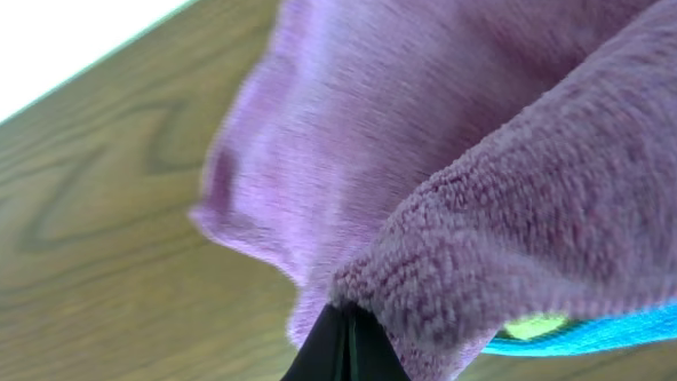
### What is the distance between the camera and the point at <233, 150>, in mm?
221 mm

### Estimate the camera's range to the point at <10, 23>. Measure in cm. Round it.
26 cm

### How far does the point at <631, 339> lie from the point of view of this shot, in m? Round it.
0.14 m

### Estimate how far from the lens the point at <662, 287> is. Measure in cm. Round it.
11 cm

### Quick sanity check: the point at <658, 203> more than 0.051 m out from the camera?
Yep

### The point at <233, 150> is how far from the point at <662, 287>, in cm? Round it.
20 cm

